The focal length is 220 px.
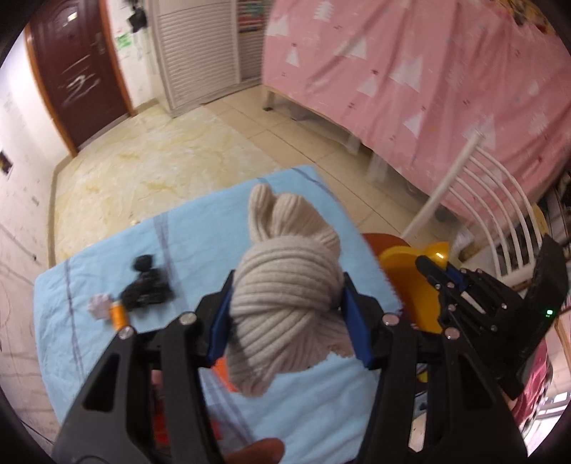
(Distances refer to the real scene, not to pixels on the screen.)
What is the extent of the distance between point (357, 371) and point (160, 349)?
209 millimetres

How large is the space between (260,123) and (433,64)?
4.428 ft

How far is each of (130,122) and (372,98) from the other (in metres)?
2.280

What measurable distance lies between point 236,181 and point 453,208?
4.239ft

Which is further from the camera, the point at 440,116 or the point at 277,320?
the point at 440,116

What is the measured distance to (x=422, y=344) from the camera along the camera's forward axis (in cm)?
6.5

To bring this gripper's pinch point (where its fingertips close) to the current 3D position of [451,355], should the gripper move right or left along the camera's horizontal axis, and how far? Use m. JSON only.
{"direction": "right", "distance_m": 0.058}

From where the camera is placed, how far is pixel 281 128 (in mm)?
1625

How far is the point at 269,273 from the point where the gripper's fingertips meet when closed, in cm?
3.9

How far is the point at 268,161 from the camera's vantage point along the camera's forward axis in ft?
4.653

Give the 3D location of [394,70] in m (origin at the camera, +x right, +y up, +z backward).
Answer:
(0.573, 0.845, -0.877)

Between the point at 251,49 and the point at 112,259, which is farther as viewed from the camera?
the point at 251,49

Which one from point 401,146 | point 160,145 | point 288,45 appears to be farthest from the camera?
point 160,145

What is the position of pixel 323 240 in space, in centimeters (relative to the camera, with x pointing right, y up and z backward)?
(1.9, -0.8, -12.0)

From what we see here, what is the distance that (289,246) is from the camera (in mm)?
102

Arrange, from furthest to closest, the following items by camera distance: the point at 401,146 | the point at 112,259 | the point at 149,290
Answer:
the point at 401,146 > the point at 112,259 > the point at 149,290

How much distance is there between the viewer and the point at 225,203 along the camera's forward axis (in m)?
0.296

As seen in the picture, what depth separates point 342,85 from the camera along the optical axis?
3.691ft

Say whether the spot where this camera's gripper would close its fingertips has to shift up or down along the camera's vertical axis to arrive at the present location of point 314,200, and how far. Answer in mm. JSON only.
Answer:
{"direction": "up", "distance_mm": 70}

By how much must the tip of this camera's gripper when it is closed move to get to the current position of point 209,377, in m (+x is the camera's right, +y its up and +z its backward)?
(-0.084, -0.125, -0.050)

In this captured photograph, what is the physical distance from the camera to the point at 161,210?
117.8 centimetres

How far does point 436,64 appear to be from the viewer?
67.3 centimetres

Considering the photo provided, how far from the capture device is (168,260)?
0.247 m

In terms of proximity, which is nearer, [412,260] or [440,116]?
[412,260]

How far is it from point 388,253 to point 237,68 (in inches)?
87.79

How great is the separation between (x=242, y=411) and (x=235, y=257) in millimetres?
181

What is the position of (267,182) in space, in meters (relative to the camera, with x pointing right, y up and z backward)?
(-0.032, 0.063, -0.319)
